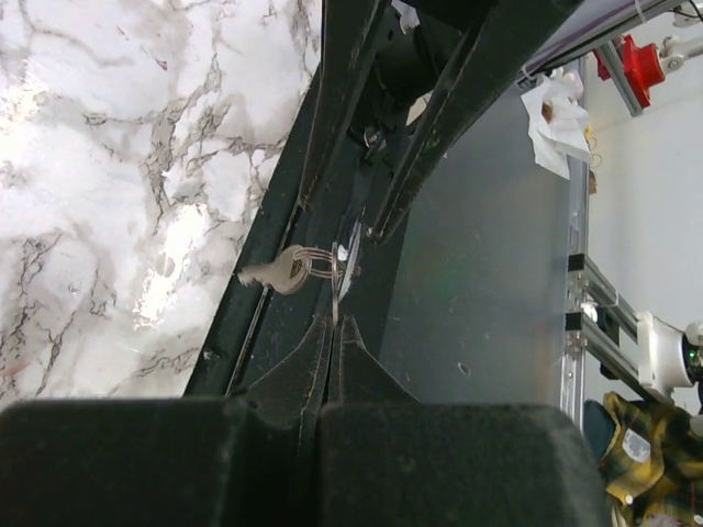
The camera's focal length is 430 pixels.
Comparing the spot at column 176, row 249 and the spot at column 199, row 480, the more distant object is the spot at column 176, row 249.
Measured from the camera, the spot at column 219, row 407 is 3.7 cm away.
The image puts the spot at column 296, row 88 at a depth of 39.1 cm.
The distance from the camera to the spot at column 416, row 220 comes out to 47.4 cm.
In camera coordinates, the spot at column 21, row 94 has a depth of 24.8 cm.
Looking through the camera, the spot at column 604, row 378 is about 89.8 cm away.
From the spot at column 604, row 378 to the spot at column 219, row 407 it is 103.9 cm.
